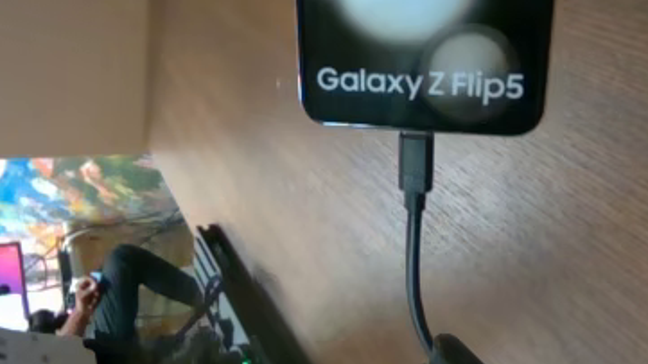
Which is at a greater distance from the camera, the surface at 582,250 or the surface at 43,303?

the surface at 43,303

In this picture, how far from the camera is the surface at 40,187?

2406 millimetres

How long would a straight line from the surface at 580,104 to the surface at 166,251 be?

2385 millimetres

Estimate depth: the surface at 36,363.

356 millimetres

